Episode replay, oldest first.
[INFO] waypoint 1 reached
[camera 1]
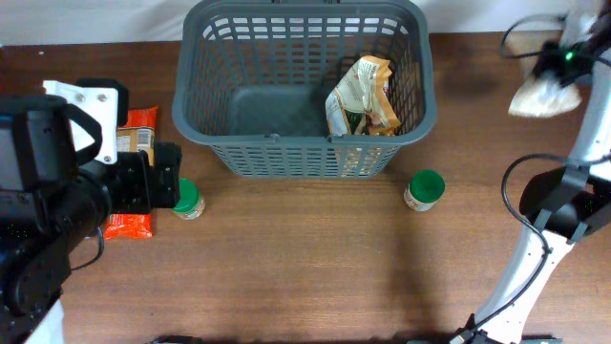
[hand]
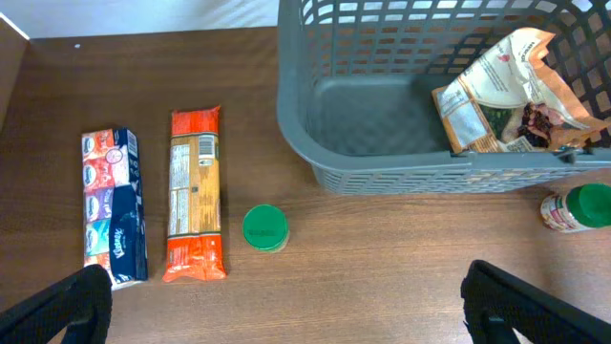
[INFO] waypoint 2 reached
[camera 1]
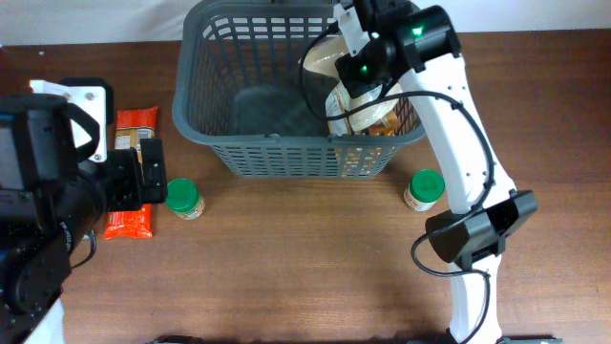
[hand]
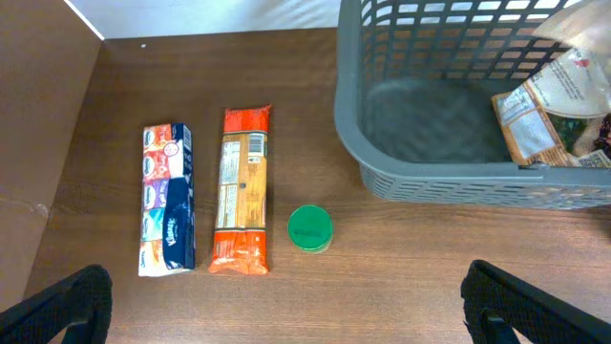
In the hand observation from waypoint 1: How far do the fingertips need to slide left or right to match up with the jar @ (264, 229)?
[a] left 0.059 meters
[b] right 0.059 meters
a
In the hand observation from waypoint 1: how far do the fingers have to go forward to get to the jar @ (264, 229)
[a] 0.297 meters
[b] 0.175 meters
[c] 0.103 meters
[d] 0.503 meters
a
